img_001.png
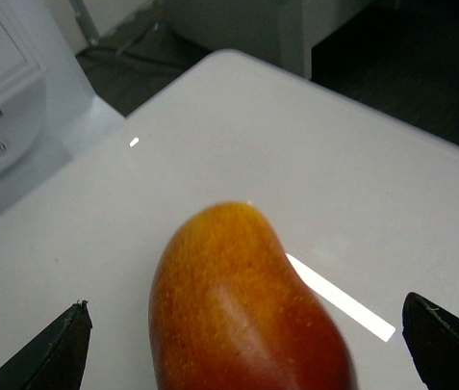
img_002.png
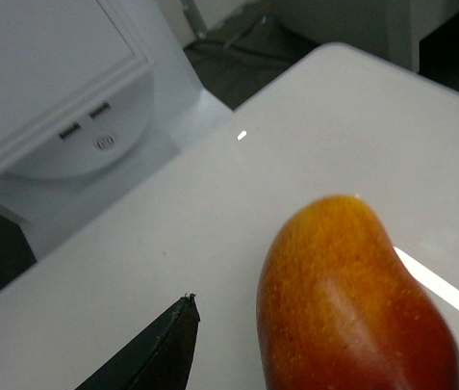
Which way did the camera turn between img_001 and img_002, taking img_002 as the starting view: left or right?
right
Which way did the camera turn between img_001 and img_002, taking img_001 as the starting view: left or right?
left
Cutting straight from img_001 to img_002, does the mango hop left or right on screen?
right
